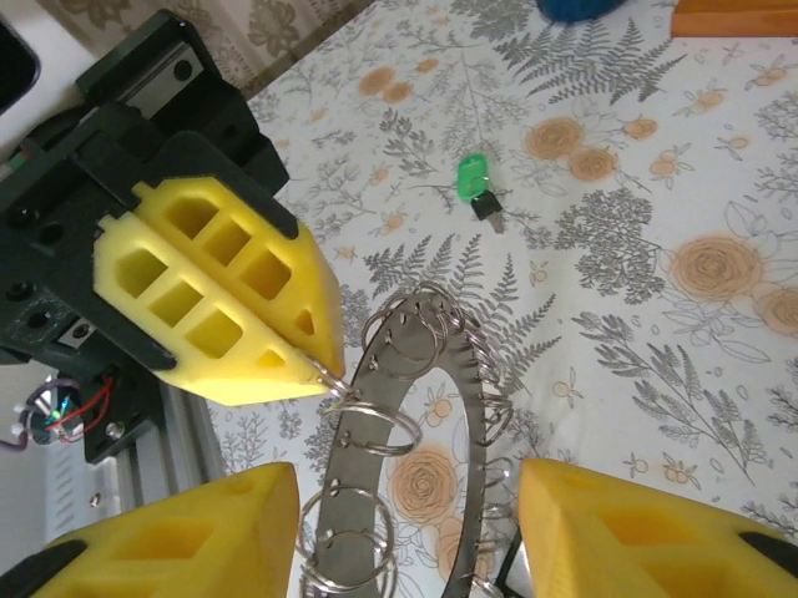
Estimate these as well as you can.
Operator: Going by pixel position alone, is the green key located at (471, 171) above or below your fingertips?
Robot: Above.
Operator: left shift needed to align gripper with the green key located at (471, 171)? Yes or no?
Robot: No.
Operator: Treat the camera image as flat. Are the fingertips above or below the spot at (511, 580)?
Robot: Above.
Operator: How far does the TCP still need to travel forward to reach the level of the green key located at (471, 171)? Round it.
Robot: Approx. 29 centimeters.
